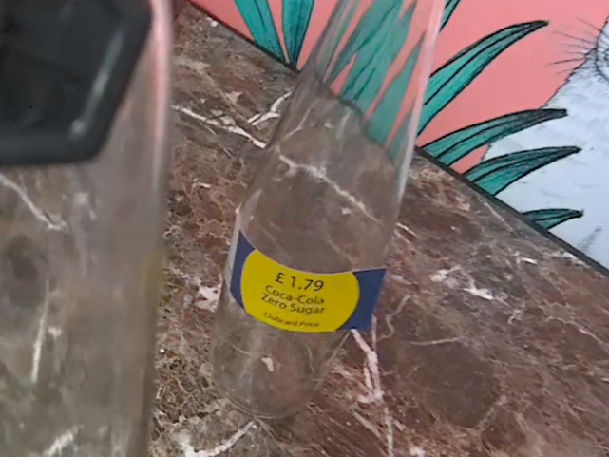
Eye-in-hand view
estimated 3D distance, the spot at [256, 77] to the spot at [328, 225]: 37.0 cm
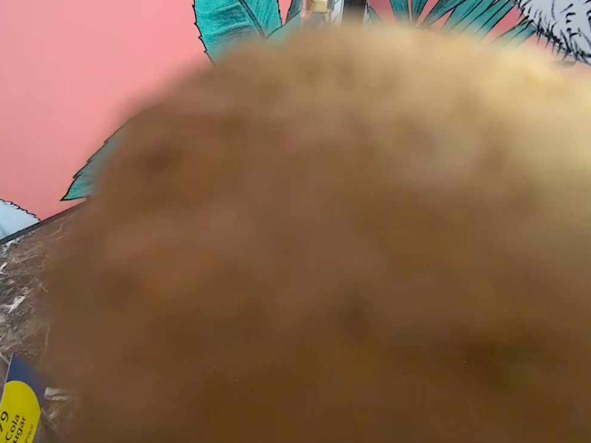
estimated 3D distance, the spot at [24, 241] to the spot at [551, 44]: 71.7 cm
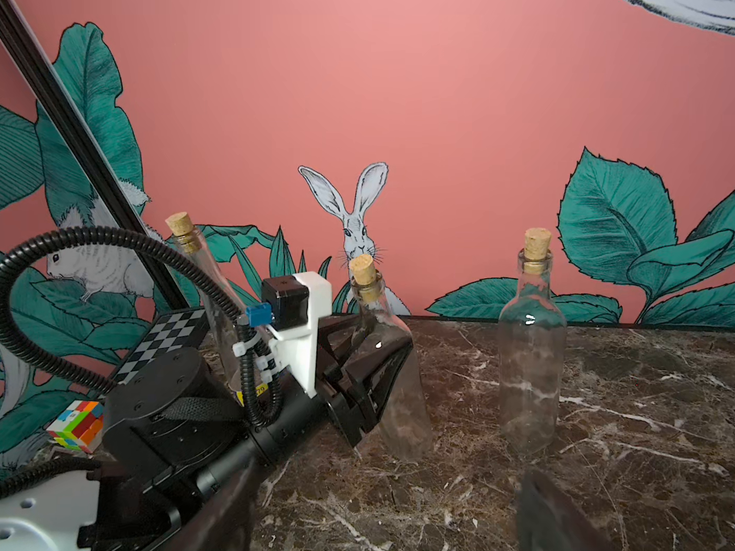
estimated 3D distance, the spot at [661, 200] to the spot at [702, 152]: 6.8 cm
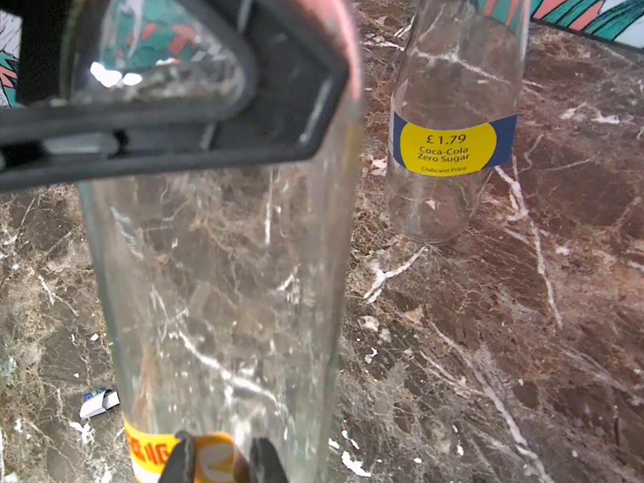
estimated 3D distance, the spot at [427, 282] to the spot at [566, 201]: 13.6 cm
